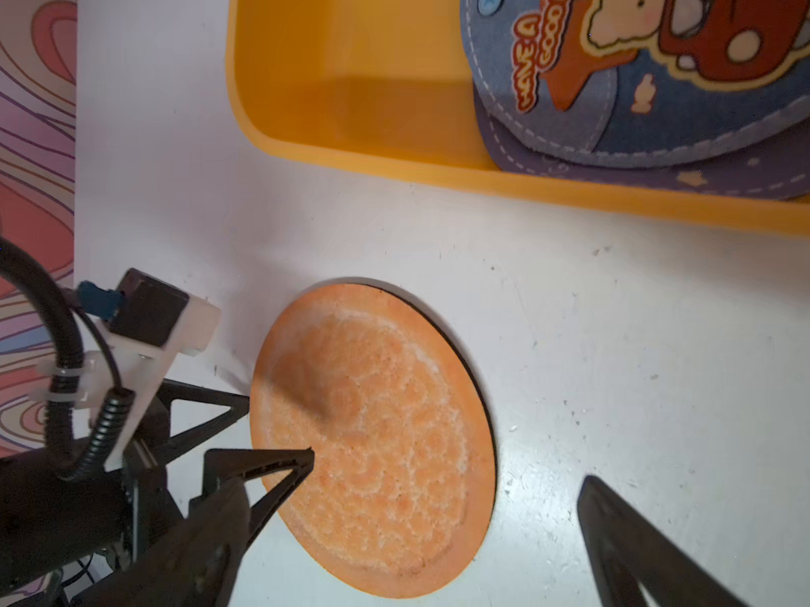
* **required lateral move for the orange coaster located at x=363, y=390:** left
* **the dark purple coaster located at x=788, y=165 offset from gripper (L/R) (m; use signs: + is right):** +0.139
* **gripper line-up move for the blue cartoon coaster located at x=616, y=83 (m; positive means right and up):** [+0.084, +0.102]
* **viewer distance to the blue cartoon coaster located at x=616, y=83 (m):** 0.149
* **Camera frame vertical offset sign from the gripper's centerline for the dark purple coaster located at x=788, y=165:** up
* **gripper advance to level with the orange coaster located at x=363, y=390 (m):** 0.135
* **end effector to the dark purple coaster located at x=788, y=165 axial (m):** 0.076
